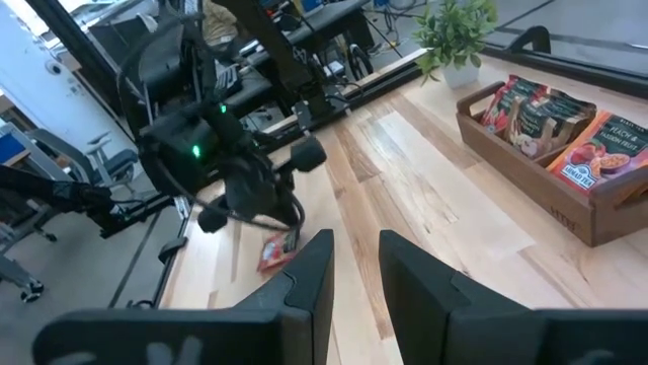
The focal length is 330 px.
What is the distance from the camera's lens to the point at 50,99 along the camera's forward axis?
3.55 meters

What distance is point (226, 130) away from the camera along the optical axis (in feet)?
1.24

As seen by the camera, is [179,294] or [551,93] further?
[179,294]

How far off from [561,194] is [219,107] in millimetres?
359

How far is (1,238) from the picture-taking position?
318.5cm

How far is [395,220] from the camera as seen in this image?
16.82 inches

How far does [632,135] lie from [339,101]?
569mm

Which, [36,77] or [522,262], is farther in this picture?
[36,77]

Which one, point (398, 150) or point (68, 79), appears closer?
point (398, 150)

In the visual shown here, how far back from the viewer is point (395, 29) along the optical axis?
366.3cm

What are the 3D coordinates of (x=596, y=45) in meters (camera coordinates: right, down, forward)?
(1.804, -0.928, 2.167)

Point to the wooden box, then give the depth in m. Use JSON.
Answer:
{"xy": [567, 207], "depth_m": 0.299}

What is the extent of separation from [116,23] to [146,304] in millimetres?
4357

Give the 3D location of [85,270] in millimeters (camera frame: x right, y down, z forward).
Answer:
(-2043, 726, 2774)

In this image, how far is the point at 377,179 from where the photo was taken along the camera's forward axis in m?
0.52

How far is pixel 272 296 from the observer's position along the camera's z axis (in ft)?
0.21

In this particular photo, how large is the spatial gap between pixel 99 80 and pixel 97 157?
3184mm

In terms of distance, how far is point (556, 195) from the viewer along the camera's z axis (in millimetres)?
309
